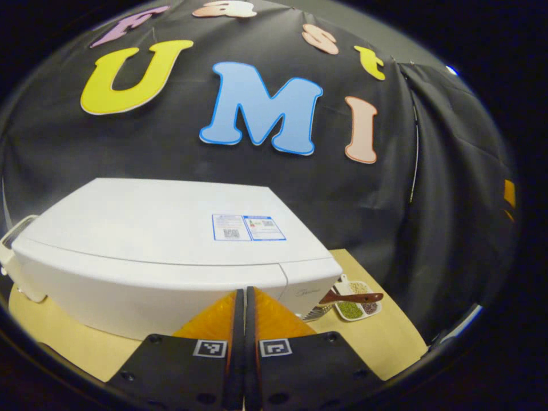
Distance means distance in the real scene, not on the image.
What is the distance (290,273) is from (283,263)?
16 millimetres

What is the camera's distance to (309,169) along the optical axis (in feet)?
1.92

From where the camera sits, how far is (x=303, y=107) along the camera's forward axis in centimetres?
49.6

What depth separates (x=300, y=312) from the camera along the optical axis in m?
0.21

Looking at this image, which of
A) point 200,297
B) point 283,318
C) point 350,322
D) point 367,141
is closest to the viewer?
point 283,318

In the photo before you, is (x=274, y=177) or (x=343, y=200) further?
(x=343, y=200)

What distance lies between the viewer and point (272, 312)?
10.2 centimetres

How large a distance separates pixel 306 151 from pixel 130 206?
518mm

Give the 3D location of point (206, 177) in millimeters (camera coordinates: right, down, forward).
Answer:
(-188, -90, 483)

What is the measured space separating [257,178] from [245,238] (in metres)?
0.37

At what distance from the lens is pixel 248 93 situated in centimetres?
42.3

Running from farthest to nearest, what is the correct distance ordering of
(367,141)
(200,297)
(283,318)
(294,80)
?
1. (367,141)
2. (294,80)
3. (200,297)
4. (283,318)

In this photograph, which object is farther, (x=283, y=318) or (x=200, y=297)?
(x=200, y=297)

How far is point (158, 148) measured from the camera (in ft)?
1.29

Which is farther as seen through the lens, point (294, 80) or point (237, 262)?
point (294, 80)

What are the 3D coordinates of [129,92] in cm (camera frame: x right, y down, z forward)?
(-34.9, -34.2, 26.5)

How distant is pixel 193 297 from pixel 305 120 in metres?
0.58

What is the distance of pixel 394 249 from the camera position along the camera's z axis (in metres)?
0.77

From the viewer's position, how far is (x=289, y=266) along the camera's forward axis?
0.17m

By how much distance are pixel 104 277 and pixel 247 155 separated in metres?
0.48

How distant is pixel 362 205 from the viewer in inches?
27.26

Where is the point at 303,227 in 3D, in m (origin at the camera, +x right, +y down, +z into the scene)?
(0.043, 0.035, 0.259)

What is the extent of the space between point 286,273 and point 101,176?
0.54 meters
